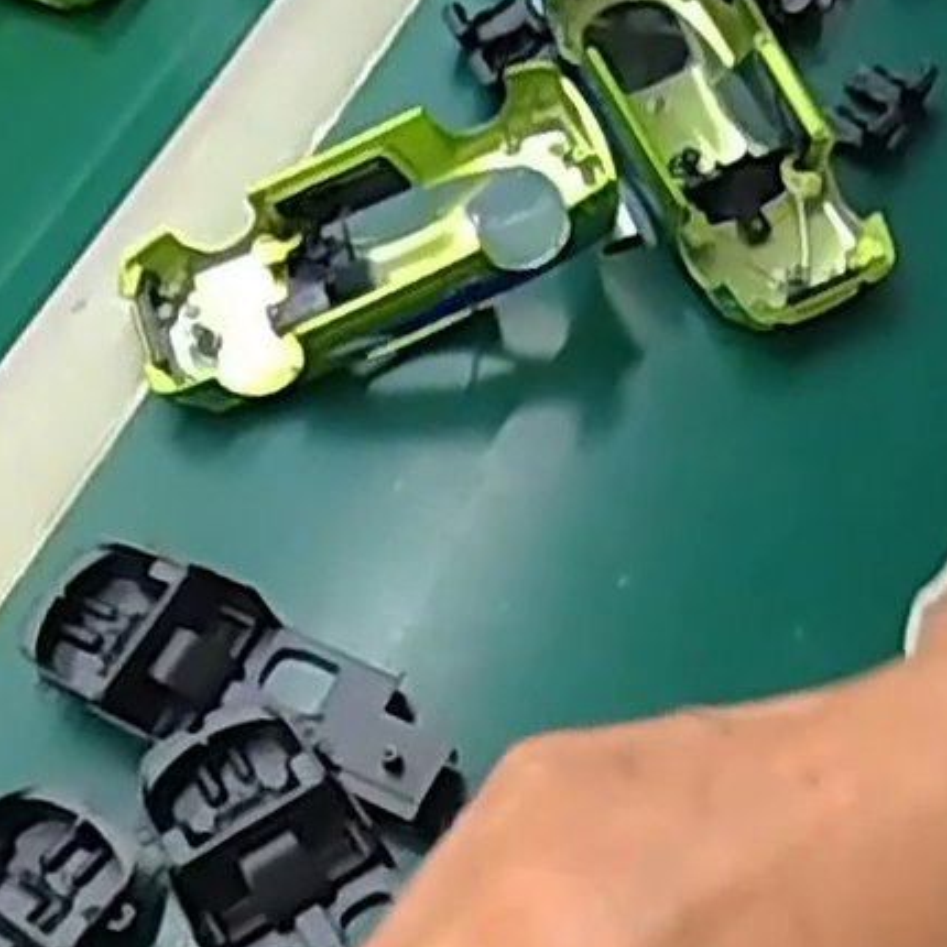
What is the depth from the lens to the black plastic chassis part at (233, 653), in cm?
37.4
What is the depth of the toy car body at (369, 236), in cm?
43.5
